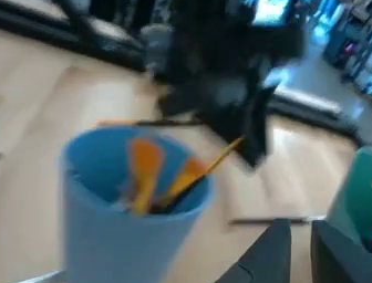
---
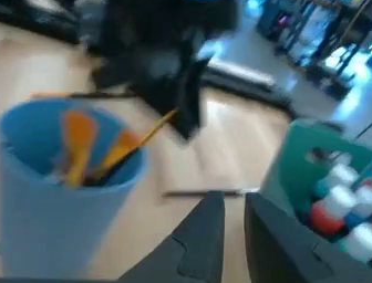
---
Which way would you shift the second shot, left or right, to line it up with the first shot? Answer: Right
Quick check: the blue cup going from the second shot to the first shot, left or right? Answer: Right
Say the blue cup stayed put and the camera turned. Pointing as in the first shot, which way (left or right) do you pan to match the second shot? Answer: Right
